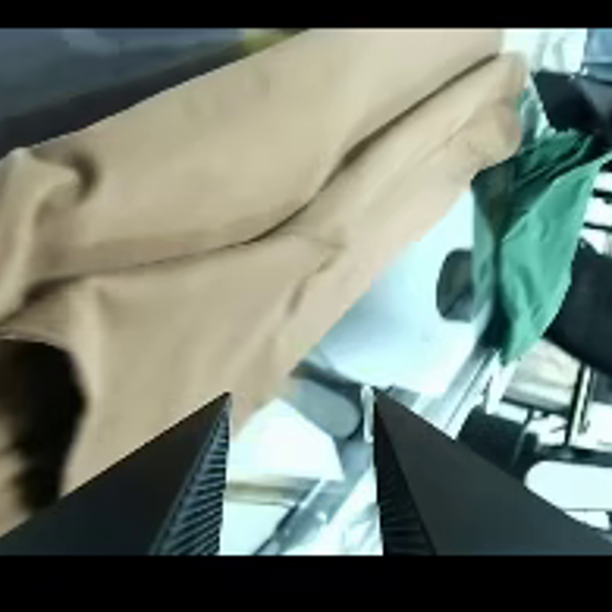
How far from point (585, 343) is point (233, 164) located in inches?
79.64

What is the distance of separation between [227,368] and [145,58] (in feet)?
0.47

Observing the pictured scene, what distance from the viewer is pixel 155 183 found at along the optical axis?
0.28 m

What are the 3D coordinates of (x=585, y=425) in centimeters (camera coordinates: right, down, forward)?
(120.1, 51.4, 325.9)

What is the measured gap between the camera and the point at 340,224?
408mm

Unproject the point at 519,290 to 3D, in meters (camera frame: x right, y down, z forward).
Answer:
(0.281, -0.021, 0.997)

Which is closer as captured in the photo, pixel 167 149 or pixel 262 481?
pixel 167 149

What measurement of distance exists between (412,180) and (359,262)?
0.10 meters

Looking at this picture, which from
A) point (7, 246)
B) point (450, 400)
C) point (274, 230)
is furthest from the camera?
point (450, 400)

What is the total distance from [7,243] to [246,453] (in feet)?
0.91

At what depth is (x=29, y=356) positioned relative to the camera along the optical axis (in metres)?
0.26

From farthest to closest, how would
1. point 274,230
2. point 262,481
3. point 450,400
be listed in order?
point 450,400
point 262,481
point 274,230

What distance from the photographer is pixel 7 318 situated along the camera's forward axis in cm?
24.4

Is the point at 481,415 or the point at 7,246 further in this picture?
the point at 481,415

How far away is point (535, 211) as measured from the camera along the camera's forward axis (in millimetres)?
913

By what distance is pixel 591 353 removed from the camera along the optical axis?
215.6cm

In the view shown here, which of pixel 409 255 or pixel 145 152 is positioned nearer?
pixel 145 152

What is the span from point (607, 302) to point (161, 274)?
193.2 centimetres

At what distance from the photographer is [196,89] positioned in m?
0.29

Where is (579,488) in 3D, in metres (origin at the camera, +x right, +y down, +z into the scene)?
(0.311, 0.208, 0.864)

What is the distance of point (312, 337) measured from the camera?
43.5cm

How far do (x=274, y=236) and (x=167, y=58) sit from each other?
0.10 metres

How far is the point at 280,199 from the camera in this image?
0.36 meters
